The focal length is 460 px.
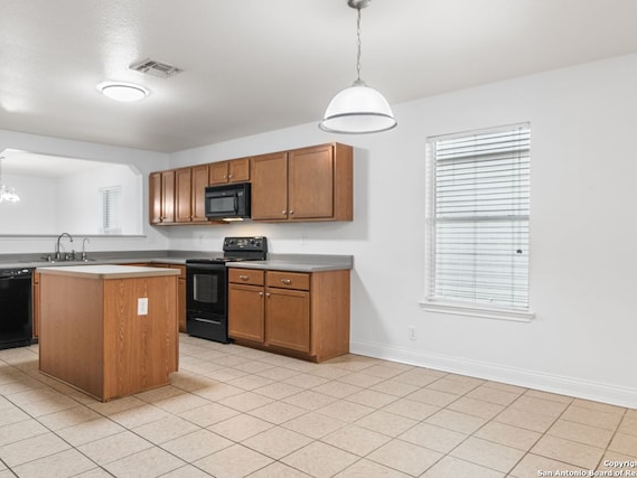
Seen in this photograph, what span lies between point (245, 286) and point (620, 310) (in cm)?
326

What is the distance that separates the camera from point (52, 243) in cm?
581

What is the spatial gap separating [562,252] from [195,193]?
14.1 feet

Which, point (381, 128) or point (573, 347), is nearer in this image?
point (381, 128)

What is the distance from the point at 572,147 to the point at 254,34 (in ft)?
7.91

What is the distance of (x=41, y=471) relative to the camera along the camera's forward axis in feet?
7.33

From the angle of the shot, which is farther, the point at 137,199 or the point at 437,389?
the point at 137,199

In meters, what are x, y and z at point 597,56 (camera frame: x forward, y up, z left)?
(3.26, 1.27, -1.93)

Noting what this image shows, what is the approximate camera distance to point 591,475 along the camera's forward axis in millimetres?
2292

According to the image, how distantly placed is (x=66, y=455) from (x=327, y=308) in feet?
8.21

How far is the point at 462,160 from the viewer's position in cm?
406

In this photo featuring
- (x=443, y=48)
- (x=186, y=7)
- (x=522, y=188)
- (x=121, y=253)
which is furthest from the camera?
(x=121, y=253)

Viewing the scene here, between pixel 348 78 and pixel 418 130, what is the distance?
91cm

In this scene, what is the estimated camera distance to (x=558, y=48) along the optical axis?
3.12 meters

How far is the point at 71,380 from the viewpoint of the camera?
3.53 metres

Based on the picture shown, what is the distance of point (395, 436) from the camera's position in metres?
2.72

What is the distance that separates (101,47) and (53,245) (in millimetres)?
3645

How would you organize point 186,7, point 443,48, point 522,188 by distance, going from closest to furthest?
point 186,7 → point 443,48 → point 522,188

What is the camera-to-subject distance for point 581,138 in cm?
342

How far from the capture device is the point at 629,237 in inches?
127

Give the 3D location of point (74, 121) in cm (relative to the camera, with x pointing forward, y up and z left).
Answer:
(494, 126, 262)

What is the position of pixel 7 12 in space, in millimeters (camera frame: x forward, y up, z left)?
(2558, 1262, 1737)

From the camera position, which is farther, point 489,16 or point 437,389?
point 437,389
